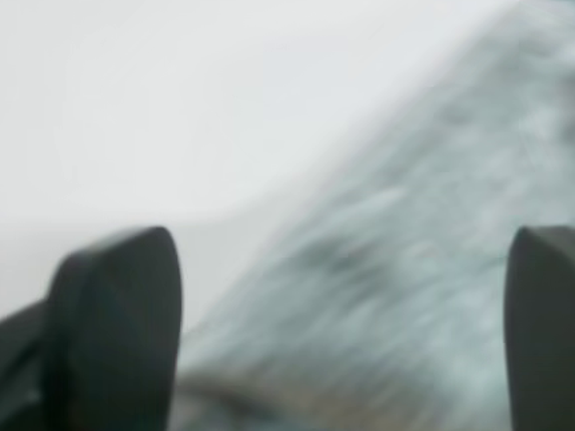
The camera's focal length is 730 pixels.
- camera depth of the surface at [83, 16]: 180 millimeters
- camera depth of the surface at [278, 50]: 170 millimeters
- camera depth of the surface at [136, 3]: 177 millimeters
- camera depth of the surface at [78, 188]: 181 millimeters
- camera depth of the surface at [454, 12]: 162 millimeters
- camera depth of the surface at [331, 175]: 168 millimeters
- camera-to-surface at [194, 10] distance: 174 millimeters
